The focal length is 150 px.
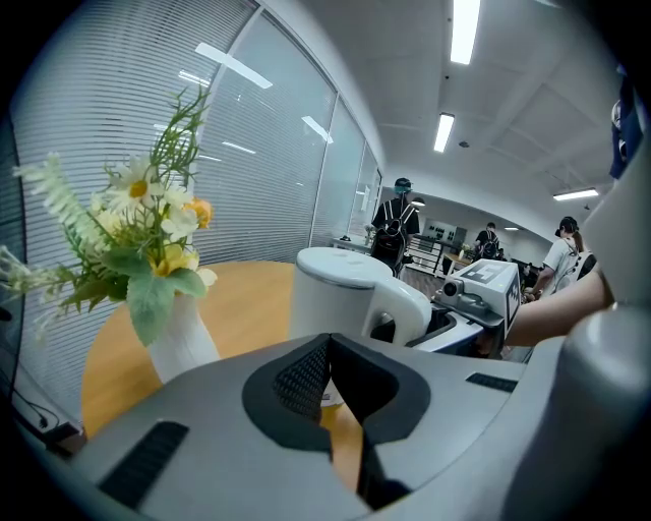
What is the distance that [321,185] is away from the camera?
1.414 metres

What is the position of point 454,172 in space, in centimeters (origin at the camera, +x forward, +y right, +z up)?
(276.6, 308.5, 208.1)

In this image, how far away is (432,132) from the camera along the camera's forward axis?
7.049 ft

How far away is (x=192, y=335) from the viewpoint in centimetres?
11.8

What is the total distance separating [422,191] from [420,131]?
1.460 meters

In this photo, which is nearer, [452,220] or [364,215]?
[364,215]

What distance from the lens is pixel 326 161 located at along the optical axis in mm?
1339

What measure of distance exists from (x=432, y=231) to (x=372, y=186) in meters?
2.381

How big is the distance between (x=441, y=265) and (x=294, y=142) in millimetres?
4380

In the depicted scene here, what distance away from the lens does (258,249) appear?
102.3 cm

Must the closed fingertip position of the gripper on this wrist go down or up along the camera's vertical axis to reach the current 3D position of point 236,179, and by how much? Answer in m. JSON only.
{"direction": "up", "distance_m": 0.488}

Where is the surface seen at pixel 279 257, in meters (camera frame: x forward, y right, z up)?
(1.233, -0.385, 0.006)

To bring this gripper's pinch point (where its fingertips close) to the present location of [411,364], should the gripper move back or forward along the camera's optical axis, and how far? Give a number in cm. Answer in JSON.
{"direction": "back", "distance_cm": 5.0}

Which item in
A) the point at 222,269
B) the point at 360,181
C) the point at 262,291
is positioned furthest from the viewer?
the point at 360,181

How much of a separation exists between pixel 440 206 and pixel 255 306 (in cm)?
482.2

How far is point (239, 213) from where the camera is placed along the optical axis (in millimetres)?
808

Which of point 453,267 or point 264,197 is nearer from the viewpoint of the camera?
point 264,197

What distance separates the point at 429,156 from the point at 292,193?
385.4 centimetres

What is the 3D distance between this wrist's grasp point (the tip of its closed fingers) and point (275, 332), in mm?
307

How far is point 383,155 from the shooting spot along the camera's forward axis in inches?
121.79

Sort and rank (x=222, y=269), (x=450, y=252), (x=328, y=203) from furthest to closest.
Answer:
1. (x=450, y=252)
2. (x=328, y=203)
3. (x=222, y=269)

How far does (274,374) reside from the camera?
58 millimetres

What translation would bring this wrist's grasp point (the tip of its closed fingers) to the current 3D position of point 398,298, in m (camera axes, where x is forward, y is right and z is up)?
(0.026, 0.061, 0.015)

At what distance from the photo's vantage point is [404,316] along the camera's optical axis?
131 millimetres

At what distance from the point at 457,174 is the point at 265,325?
4.638m

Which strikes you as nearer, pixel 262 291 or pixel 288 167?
pixel 262 291

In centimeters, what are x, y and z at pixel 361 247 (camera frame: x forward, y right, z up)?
(178.1, 42.1, 12.9)
